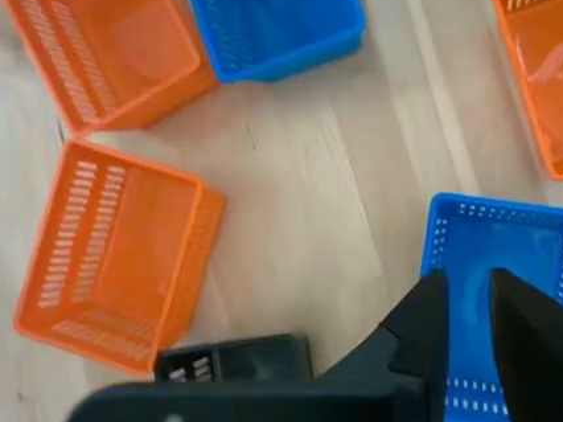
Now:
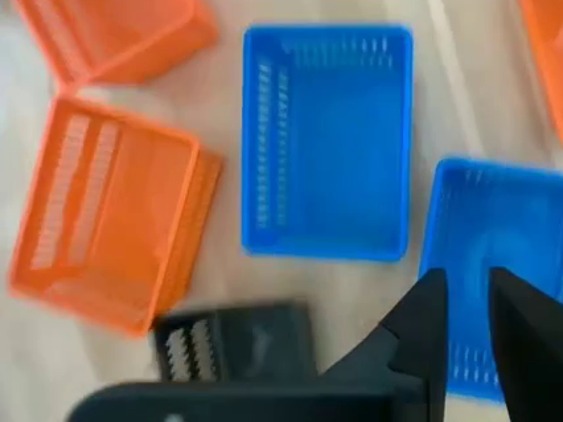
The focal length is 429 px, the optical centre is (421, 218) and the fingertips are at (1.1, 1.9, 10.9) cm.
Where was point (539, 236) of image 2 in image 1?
[533, 266]
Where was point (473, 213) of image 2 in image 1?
[468, 246]
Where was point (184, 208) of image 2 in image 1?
[188, 245]
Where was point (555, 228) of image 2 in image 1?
[547, 258]
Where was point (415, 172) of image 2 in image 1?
[409, 209]
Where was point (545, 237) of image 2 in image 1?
[538, 267]
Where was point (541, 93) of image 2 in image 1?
[528, 127]
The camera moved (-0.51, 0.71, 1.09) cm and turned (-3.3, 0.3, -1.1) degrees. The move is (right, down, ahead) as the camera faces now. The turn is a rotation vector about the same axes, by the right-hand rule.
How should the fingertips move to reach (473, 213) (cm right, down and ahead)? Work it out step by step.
In image 1: (468, 246)
Lens distortion: small
Corrected for the turn = (468, 246) rotated by (3.3, -0.3, 1.1) degrees = (465, 222)
Parallax in y = 222 - 213 = 9 px, too small to triangulate
Estimated depth ≈ 32.5 cm
Right of the camera = (x - centre x) · depth / focal length = (473 - 421) · 32.5 / 429 = 3.9 cm
Down from the camera = (y - centre y) · depth / focal length = (213 - 218) · 32.5 / 429 = -0.4 cm
Offset = (right, down, depth) - fingertips = (3.9, -0.4, 32.5) - (1.1, 1.9, 10.9) = (2.8, -2.3, 21.6) cm
Between the fingers? no
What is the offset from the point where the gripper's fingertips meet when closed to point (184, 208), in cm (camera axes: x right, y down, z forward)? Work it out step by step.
In image 1: (188, 245)
Lens distortion: small
Corrected for the turn = (188, 245) rotated by (3.3, -0.3, 1.1) degrees = (185, 216)
Parallax in y = 216 - 208 = 8 px, too small to triangulate
Estimated depth ≈ 30.1 cm
Right of the camera ≈ -16.8 cm
Down from the camera ≈ -0.7 cm
Offset = (right, down, depth) - fingertips = (-16.8, -0.7, 30.1) - (1.1, 1.9, 10.9) = (-17.9, -2.6, 19.2) cm
Between the fingers? no
